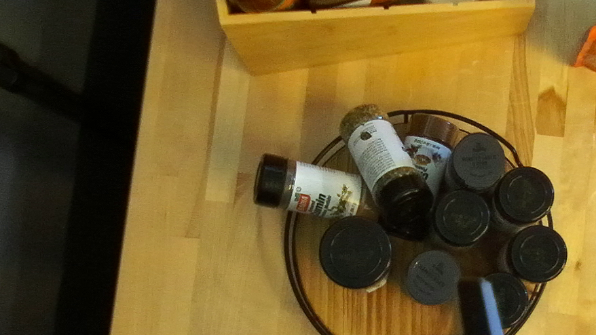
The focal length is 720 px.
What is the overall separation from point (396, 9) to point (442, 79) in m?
0.109

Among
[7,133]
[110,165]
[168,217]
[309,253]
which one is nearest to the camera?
[309,253]

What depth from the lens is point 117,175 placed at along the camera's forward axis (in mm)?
1007

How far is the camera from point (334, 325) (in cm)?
65.2

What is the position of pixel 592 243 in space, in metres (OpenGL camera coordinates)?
(0.280, -0.070, -0.645)

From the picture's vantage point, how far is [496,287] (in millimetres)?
523

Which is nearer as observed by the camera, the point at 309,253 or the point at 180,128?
the point at 309,253

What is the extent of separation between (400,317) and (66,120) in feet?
1.604

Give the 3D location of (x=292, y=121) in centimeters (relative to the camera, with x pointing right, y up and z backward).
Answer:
(-0.4, 4.3, -71.0)

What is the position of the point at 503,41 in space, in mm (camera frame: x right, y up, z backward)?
(201, 124, -696)

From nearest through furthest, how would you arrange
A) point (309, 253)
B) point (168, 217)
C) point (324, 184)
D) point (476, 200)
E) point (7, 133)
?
point (476, 200), point (324, 184), point (309, 253), point (168, 217), point (7, 133)

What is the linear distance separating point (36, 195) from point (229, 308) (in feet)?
0.965

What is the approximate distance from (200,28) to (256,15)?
0.484ft

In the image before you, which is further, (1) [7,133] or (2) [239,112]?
(1) [7,133]

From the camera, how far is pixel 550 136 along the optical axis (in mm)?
671

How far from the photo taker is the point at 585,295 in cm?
63.7

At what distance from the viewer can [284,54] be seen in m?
0.680

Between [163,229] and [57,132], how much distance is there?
0.252 metres

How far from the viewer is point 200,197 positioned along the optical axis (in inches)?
27.89

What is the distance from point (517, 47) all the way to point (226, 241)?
340mm

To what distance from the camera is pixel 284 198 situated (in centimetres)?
60.5

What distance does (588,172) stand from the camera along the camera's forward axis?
2.161 feet

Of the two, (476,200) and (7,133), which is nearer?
(476,200)
